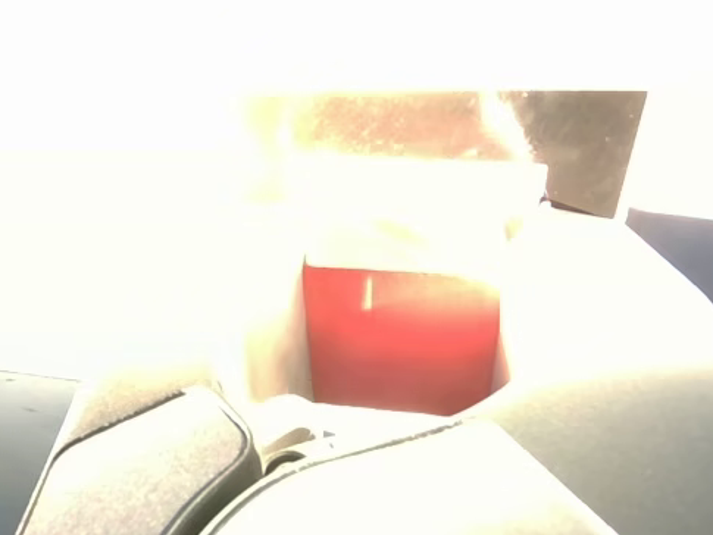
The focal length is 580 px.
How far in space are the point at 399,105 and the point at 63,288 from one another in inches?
4.93

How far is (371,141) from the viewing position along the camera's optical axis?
14.1cm

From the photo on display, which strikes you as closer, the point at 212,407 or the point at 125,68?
the point at 212,407

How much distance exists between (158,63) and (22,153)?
5.3 cm

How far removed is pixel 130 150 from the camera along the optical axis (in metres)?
0.151

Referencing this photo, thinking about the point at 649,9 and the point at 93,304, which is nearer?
the point at 649,9

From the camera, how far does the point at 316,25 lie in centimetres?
12.7

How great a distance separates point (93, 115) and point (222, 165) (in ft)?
0.121

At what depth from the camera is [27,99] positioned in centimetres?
14.6

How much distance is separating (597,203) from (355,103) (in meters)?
0.063

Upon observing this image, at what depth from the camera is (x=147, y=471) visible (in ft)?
0.205

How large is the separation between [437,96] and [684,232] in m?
0.069

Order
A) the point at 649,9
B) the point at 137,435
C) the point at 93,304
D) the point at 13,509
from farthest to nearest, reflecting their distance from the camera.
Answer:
the point at 13,509 > the point at 93,304 > the point at 649,9 > the point at 137,435

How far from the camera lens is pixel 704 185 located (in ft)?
0.452

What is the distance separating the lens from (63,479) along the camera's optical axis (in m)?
0.062

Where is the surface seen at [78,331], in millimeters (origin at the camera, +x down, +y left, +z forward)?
(22, 97, 193)

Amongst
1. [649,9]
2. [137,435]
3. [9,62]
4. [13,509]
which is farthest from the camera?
[13,509]

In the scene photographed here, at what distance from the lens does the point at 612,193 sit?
14.1 cm

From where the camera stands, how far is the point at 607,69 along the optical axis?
0.126m

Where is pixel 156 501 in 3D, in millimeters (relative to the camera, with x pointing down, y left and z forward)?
(25, 21, 59)

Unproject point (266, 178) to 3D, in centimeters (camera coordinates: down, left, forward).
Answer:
(-2.4, 2.4, 15.0)

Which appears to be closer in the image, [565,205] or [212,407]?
[212,407]
